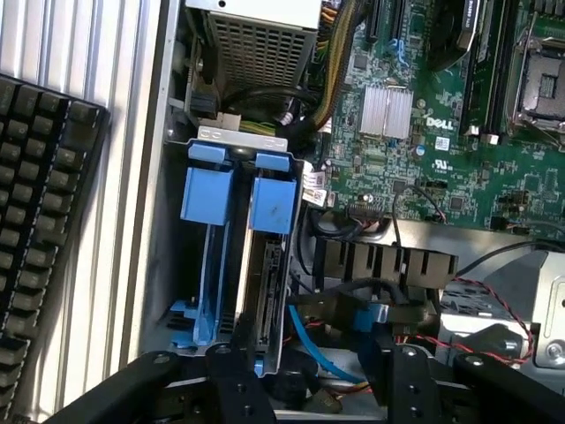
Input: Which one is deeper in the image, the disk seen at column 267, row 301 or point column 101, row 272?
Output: Between point column 101, row 272 and the disk seen at column 267, row 301, the one lying at greater depth is point column 101, row 272.
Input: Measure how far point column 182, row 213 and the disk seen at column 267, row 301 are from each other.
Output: In the real scene, point column 182, row 213 and the disk seen at column 267, row 301 are separated by 0.064 m, point to point.
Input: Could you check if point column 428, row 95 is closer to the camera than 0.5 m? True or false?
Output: true
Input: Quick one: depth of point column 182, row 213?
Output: In this image, the depth of point column 182, row 213 is roughly 0.171 m.
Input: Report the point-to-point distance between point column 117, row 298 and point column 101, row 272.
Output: The segment joining point column 117, row 298 and point column 101, row 272 has a length of 0.029 m.
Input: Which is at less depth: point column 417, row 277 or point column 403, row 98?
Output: Looking at point column 417, row 277 and point column 403, row 98, the camera sits closer to point column 417, row 277.
